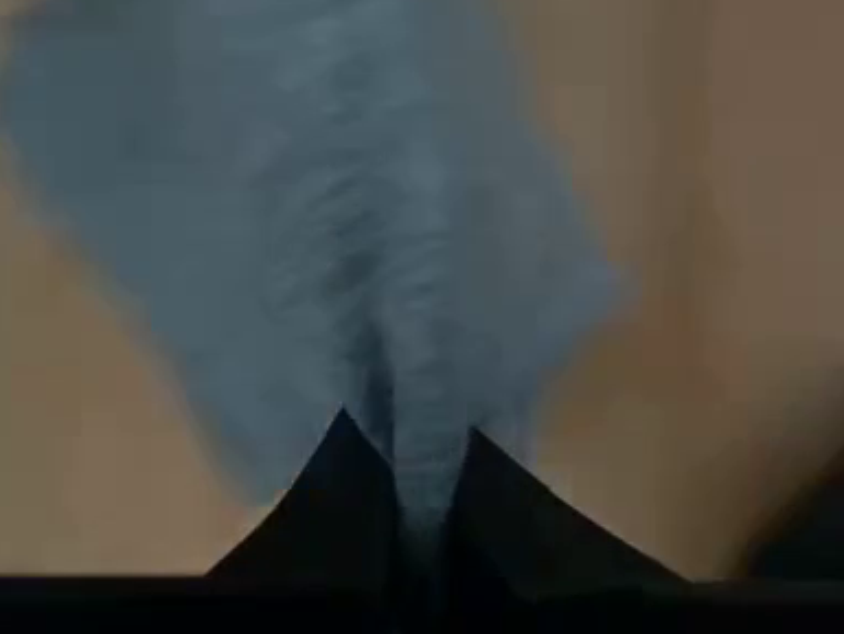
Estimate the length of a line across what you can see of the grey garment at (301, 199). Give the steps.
Actual size ≈ 18.2 cm
Edge pixels: (113, 278), (518, 110)
Apparent size = sqrt((518 - 113)^2 + (278 - 110)^2) = 438 px
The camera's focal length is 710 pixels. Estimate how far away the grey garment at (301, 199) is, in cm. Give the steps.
Distance from the camera = focal length * actual size / apparent size = 710 * 18.2 / 438 = 29.5 cm
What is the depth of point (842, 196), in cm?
22.5
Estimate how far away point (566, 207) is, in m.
0.25
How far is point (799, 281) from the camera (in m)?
0.23
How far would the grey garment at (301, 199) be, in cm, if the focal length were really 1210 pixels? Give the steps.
Distance from the camera = focal length * actual size / apparent size = 1210 * 18.2 / 438 = 50.3 cm
